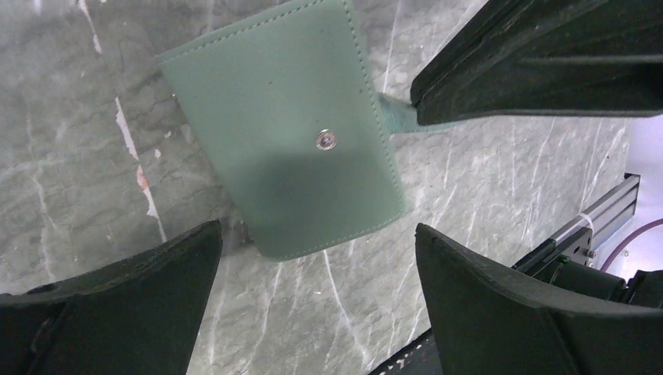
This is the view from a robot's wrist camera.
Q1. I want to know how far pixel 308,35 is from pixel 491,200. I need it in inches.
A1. 9.5 in

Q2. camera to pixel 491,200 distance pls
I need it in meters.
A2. 0.297 m

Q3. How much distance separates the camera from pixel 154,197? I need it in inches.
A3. 5.7 in

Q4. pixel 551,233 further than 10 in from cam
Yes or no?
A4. yes

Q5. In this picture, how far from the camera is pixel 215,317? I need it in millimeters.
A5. 172 mm

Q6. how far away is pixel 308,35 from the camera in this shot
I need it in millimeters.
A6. 121 mm

